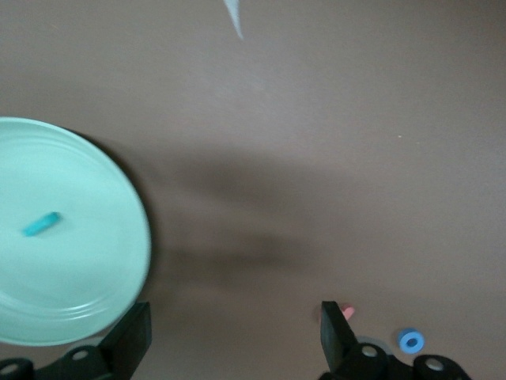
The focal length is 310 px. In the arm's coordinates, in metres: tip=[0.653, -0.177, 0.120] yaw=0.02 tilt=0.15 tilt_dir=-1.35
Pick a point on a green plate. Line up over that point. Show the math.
Green plate: pixel (71, 277)
Where the gripper would land: (239, 229)
Gap right in the image ≈ -0.157 m
Gap up in the image ≈ -0.039 m
Image right, in the arm's axes = (cos(yaw), sin(yaw)) = (cos(0.02), sin(0.02)) = (1.000, 0.020)
Image up, in the arm's axes = (-sin(yaw), cos(yaw)) = (-0.020, 1.000)
Move = gap right × image right + gap up × image up = -0.157 × (1.000, 0.020) + (-0.039) × (-0.020, 1.000) = (-0.156, -0.042) m
New position = tip + move = (0.653, -0.177) + (-0.156, -0.042) = (0.497, -0.219) m
Length of the move = √((-0.156)² + (-0.042)²) = 0.162 m
Lined up before the move (within 0.02 m)? 0.162 ≥ 0.02, so no
